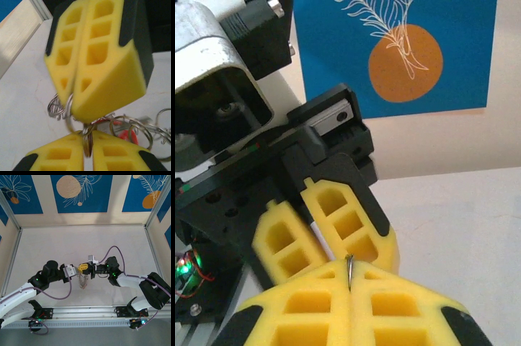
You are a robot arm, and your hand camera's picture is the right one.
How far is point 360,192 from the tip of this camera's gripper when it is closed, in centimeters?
3.6

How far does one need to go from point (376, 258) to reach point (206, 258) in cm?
36.0

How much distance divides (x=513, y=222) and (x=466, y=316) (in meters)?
0.475

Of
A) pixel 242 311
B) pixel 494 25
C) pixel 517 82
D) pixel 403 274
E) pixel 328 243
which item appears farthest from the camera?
pixel 517 82

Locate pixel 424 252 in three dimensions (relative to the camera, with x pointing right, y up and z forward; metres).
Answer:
(0.114, -0.118, 0.419)

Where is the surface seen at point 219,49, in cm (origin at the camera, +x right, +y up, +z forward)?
(-3.3, 3.2, 7.2)

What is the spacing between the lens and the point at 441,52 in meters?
0.607

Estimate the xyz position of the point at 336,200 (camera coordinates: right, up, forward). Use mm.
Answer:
(-5, -12, 123)

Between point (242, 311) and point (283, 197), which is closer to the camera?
point (242, 311)

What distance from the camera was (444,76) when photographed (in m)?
0.628

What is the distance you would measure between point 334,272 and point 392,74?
0.602 m

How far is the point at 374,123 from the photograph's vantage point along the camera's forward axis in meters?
0.664

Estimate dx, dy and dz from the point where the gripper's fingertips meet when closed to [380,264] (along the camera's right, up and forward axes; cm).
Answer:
(1.2, -0.2, 1.6)

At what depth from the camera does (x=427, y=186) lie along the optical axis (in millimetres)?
599

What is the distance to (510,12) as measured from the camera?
0.582 m

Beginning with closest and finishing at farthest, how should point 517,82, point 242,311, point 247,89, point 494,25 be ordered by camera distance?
point 242,311 < point 247,89 < point 494,25 < point 517,82

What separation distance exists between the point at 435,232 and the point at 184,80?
44.4 cm

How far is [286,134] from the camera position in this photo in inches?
5.37

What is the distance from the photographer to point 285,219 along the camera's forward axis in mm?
118

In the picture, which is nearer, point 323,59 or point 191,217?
point 191,217

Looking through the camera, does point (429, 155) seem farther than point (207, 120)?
Yes

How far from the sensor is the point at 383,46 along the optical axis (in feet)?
1.963

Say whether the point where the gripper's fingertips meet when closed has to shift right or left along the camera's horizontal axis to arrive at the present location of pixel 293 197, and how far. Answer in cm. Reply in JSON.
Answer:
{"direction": "left", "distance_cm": 2.8}

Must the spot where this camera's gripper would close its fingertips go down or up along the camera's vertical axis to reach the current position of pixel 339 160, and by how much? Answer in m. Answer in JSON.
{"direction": "up", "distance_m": 0.039}

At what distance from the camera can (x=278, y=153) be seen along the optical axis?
126mm

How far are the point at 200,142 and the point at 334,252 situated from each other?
64 mm
